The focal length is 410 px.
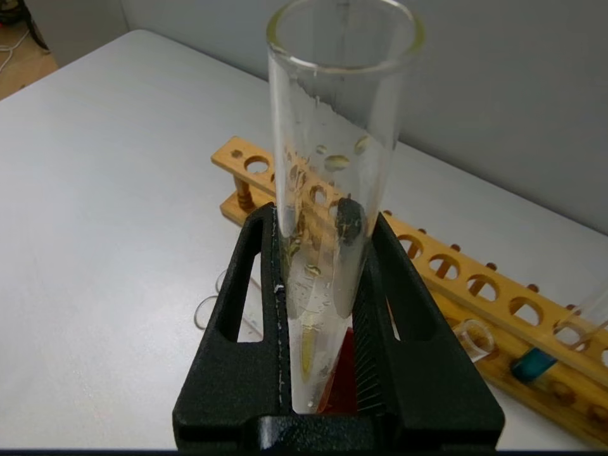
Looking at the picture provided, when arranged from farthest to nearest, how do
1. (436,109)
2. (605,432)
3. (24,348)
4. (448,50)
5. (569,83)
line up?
(436,109), (448,50), (569,83), (24,348), (605,432)

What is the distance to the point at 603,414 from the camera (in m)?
0.321

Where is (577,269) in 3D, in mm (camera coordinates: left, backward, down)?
(-266, -415, 41)

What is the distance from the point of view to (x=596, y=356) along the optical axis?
0.271m

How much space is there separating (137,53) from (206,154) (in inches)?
10.63

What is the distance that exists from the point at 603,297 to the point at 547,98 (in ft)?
0.736

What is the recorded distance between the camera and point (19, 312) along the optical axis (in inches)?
14.06

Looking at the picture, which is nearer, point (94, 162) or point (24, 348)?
point (24, 348)

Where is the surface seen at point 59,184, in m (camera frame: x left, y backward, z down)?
(0.281, -0.457, -0.050)

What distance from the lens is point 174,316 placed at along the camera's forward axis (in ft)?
1.201

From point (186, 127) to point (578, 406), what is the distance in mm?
493

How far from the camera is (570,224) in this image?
44.9cm

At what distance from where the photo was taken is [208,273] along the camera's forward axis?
15.53 inches

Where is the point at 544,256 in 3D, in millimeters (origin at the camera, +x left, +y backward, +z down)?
(-238, -422, 29)

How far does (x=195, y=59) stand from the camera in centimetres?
62.6

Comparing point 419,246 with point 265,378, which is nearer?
point 265,378

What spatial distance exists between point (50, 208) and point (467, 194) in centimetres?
46.0

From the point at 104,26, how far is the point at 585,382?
2.907 ft

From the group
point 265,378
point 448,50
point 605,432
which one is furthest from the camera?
point 448,50

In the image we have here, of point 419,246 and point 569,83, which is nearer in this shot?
point 419,246

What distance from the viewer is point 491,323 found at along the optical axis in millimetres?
356

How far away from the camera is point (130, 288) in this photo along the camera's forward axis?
1.249 feet

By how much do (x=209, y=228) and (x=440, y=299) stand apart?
235mm
